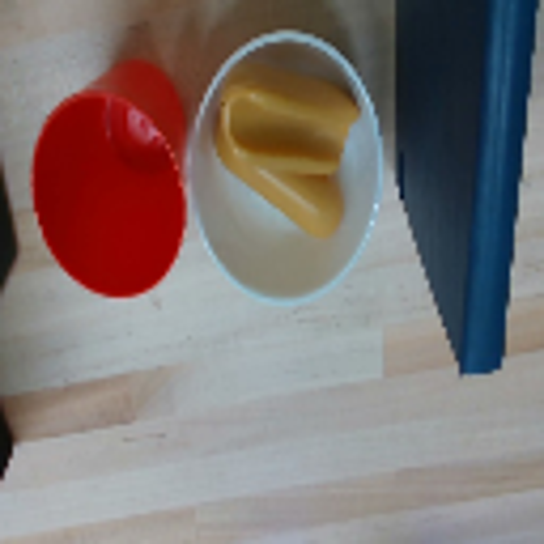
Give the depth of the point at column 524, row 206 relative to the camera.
Maybe 0.342 metres.
